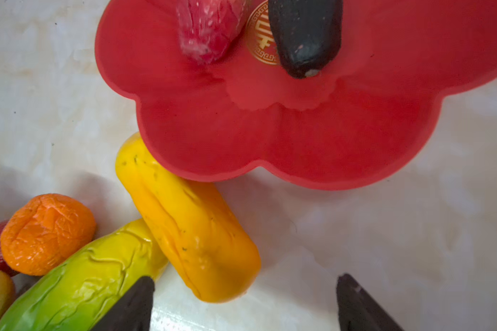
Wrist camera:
### To avoid the red flower-shaped fruit bowl at (446, 0), does the gripper go right or left?
Left.

### Would the fingertips overshoot the level of the red flower-shaped fruit bowl at (446, 0) were the gripper moved 4 cm forward along its axis? Write 1 for yes and 0 for no.
0

